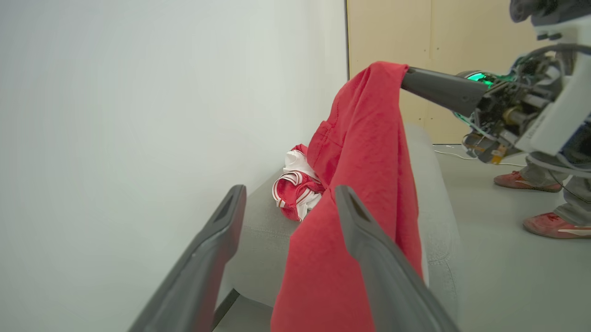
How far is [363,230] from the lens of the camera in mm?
81

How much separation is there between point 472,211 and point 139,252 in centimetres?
120.8

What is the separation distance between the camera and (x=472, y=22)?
1406 mm

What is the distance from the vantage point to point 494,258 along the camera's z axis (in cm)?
72.7

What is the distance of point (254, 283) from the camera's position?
21.64 inches

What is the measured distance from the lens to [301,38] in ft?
3.43

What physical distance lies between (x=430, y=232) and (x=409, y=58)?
1.60m

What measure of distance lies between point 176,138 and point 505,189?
56.50 inches

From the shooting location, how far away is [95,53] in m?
0.36

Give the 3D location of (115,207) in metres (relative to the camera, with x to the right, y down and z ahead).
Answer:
(-0.332, 0.088, 0.404)

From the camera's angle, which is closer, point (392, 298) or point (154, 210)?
point (392, 298)

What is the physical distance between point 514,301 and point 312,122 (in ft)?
3.29

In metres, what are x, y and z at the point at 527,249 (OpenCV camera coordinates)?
(0.802, 0.310, 0.737)

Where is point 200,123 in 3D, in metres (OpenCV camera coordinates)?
(-0.239, -0.092, 0.564)

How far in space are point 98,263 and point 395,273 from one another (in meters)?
0.51

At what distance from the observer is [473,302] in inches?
24.00

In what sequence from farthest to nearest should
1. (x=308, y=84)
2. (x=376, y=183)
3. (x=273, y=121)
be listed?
(x=308, y=84)
(x=273, y=121)
(x=376, y=183)

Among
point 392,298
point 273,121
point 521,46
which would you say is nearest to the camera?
point 392,298

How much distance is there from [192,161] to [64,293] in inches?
12.79

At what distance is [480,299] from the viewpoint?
614 millimetres

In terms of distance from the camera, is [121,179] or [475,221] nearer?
[121,179]

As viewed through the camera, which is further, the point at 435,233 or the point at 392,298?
the point at 435,233

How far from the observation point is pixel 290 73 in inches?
37.82
